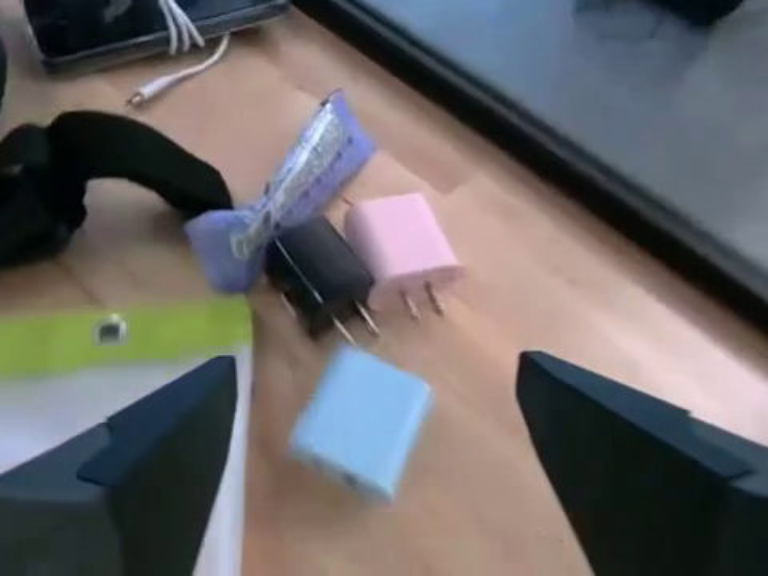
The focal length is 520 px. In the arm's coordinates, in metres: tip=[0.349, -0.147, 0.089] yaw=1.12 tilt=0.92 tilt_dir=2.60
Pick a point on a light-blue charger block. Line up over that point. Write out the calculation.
Light-blue charger block: pixel (365, 423)
Where the gripper would land: (339, 468)
Offset right in the picture: about 0.010 m
Offset up in the picture: about 0.016 m
Picture right, in the arm's axes = (cos(yaw), sin(yaw)) = (cos(1.12), sin(1.12)) = (0.436, 0.900)
Picture up, in the arm's axes = (-sin(yaw), cos(yaw)) = (-0.900, 0.436)
Move = offset right * picture right + offset up * picture up = 0.010 * (0.436, 0.900) + 0.016 * (-0.900, 0.436) = (-0.010, 0.016) m
Goal = tip + move = (0.349, -0.147) + (-0.010, 0.016) = (0.339, -0.131) m
Length of the move = sqrt((-0.010)^2 + 0.016^2) = 0.019 m
Already lined up (within 0.02 m)? 0.019 < 0.02, so yes
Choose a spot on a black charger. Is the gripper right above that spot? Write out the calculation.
Black charger: pixel (325, 279)
Where the gripper would land: (339, 468)
Offset right in the picture: about -0.006 m
Offset up in the picture: about 0.074 m
Picture right, in the arm's axes = (cos(yaw), sin(yaw)) = (cos(1.12), sin(1.12)) = (0.436, 0.900)
Picture up, in the arm's axes = (-sin(yaw), cos(yaw)) = (-0.900, 0.436)
Move = offset right * picture right + offset up * picture up = -0.006 * (0.436, 0.900) + 0.074 * (-0.900, 0.436) = (-0.069, 0.027) m
Goal = tip + move = (0.349, -0.147) + (-0.069, 0.027) = (0.280, -0.120) m
Length of the move = sqrt((-0.069)^2 + 0.027^2) = 0.074 m
Lined up (within 0.02 m)? 0.074 >= 0.02, so no
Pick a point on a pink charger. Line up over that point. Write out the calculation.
Pink charger: pixel (405, 247)
Where the gripper would land: (339, 468)
Offset right in the picture: about 0.028 m
Offset up in the picture: about 0.093 m
Picture right, in the arm's axes = (cos(yaw), sin(yaw)) = (cos(1.12), sin(1.12)) = (0.436, 0.900)
Picture up, in the arm's axes = (-sin(yaw), cos(yaw)) = (-0.900, 0.436)
Move = offset right * picture right + offset up * picture up = 0.028 * (0.436, 0.900) + 0.093 * (-0.900, 0.436) = (-0.071, 0.066) m
Goal = tip + move = (0.349, -0.147) + (-0.071, 0.066) = (0.278, -0.081) m
Length of the move = sqrt((-0.071)^2 + 0.066^2) = 0.097 m
Already lined up (within 0.02 m)? 0.097 >= 0.02, so no
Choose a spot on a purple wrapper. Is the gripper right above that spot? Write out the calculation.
Purple wrapper: pixel (293, 178)
Where the gripper would land: (339, 468)
Offset right in the picture: about -0.021 m
Offset up in the picture: about 0.129 m
Picture right, in the arm's axes = (cos(yaw), sin(yaw)) = (cos(1.12), sin(1.12)) = (0.436, 0.900)
Picture up, in the arm's axes = (-sin(yaw), cos(yaw)) = (-0.900, 0.436)
Move = offset right * picture right + offset up * picture up = -0.021 * (0.436, 0.900) + 0.129 * (-0.900, 0.436) = (-0.125, 0.037) m
Goal = tip + move = (0.349, -0.147) + (-0.125, 0.037) = (0.224, -0.110) m
Length of the move = sqrt((-0.125)^2 + 0.037^2) = 0.130 m
Lined up (within 0.02 m)? 0.130 >= 0.02, so no
